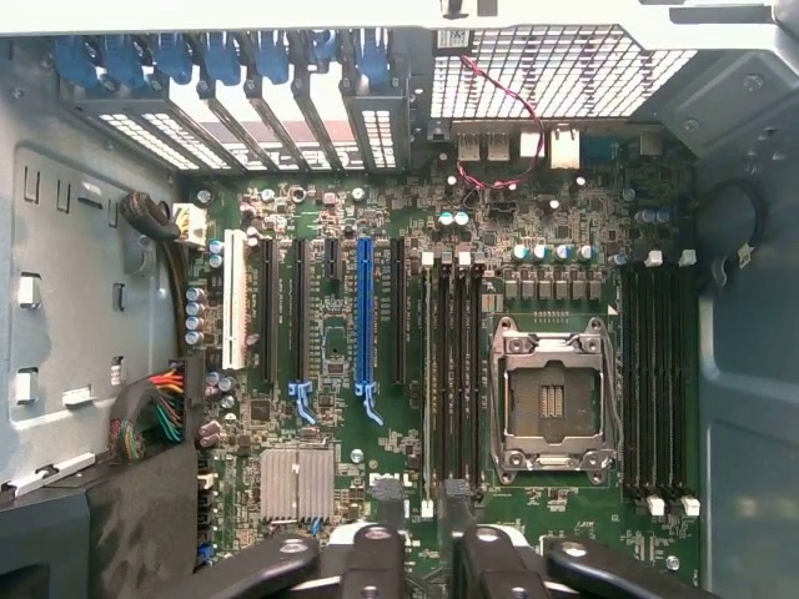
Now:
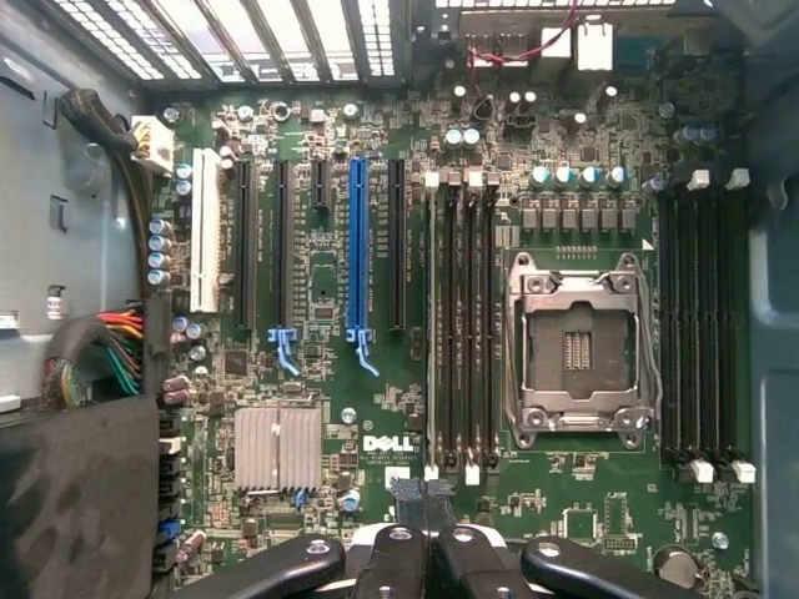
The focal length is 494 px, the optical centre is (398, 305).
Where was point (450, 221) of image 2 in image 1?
[443, 290]
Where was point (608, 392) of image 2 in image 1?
[577, 437]
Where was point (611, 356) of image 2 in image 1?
[580, 406]
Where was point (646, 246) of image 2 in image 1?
[610, 311]
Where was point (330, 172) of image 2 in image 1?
[340, 248]
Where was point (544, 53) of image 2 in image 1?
[523, 153]
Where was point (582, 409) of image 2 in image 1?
[555, 452]
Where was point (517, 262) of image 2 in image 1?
[501, 325]
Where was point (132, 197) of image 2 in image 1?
[173, 272]
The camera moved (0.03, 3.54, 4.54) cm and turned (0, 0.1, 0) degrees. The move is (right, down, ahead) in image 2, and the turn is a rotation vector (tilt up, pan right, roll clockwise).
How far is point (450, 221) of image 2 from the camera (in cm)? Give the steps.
In image 1: (443, 290)
Lens distortion: small
With the camera's turn undone = (443, 290) rotated by (0, -0.1, 0) degrees = (442, 290)
Disparity in y = 290 - 221 = 69 px
Pixels from centre = 290 - 305 = -15 px
Depth = (focal length * move down - pixels from centre * move ahead) / disparity = (494 * 3.54 - (-15) * 4.54) / 69 = (1748.76 - (-68.1)) / 69 = 1816.86 / 69 = 26.3 cm
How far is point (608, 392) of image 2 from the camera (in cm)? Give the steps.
In image 1: (577, 437)
Lens distortion: small
With the camera's turn undone = (577, 437) rotated by (0, -0.1, 0) degrees = (576, 437)
Disparity in y = 437 - 392 = 45 px
Pixels from centre = 437 - 305 = 132 px
Depth = (focal length * move down - pixels from centre * move ahead) / disparity = (494 * 3.54 - 132 * 4.54) / 45 = (1748.76 - 599.28) / 45 = 1149.48 / 45 = 25.5 cm
